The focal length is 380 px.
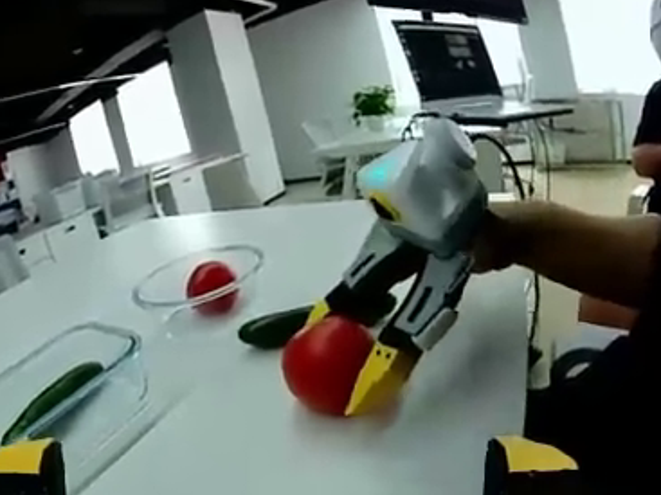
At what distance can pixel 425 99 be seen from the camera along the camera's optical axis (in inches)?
33.00

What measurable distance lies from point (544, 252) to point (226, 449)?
31.0 cm

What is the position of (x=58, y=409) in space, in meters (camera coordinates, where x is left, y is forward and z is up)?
(0.218, 0.232, -0.134)

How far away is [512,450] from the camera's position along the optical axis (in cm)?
8.6

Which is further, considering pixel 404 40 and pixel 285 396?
pixel 404 40

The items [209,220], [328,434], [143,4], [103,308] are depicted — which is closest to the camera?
[328,434]

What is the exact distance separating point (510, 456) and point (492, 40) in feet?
14.945

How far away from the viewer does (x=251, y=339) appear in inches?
14.80

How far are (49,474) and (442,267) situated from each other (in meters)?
0.244

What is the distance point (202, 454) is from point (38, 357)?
24.8 centimetres

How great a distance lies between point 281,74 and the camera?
473.3cm

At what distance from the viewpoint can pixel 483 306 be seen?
0.379 meters

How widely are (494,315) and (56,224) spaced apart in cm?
259.3

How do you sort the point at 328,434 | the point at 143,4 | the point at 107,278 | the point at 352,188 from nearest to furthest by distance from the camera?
the point at 328,434 → the point at 107,278 → the point at 352,188 → the point at 143,4

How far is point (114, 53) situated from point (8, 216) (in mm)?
3173

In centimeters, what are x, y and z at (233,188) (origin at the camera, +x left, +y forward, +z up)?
(112.8, 433.2, 70.3)

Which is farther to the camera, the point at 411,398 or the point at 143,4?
the point at 143,4

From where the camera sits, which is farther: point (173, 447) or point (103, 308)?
point (103, 308)

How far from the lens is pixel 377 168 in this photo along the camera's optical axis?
255mm

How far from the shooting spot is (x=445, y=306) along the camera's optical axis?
0.789 ft

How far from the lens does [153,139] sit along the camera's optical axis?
502.9 centimetres

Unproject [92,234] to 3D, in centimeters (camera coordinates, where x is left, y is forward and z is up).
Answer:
(160.3, 222.9, 9.8)

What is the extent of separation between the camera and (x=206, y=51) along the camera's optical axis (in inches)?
152.27
